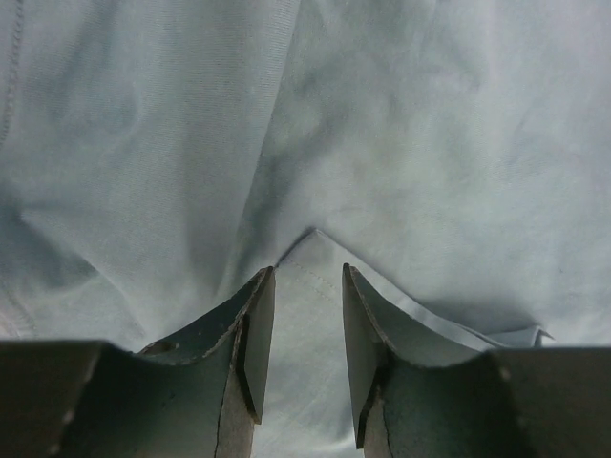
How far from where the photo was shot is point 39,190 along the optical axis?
0.449 feet

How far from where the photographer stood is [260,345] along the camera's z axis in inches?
4.23

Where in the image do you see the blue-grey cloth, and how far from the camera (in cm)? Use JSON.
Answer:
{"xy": [305, 315], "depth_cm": 17.8}

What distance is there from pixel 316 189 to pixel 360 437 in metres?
0.097

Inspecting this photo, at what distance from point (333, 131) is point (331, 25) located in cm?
4.0

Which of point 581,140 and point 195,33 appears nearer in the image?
point 195,33

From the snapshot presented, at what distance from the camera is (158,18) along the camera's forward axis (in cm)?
13.1

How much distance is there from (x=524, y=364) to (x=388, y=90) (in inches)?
5.67

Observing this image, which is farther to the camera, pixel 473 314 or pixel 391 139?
pixel 473 314

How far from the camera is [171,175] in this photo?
146mm

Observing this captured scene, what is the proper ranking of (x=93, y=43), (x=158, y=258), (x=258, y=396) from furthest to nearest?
(x=158, y=258) → (x=93, y=43) → (x=258, y=396)

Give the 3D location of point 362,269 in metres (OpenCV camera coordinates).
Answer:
(0.025, 0.019, 0.178)

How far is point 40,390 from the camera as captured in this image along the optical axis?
0.103ft

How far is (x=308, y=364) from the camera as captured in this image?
186 millimetres

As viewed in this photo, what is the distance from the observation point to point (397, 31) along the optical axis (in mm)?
151

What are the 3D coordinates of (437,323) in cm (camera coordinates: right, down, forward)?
(6.7, 4.9, 19.7)

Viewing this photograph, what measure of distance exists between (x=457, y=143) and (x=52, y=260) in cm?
17.9

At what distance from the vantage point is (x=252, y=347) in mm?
93
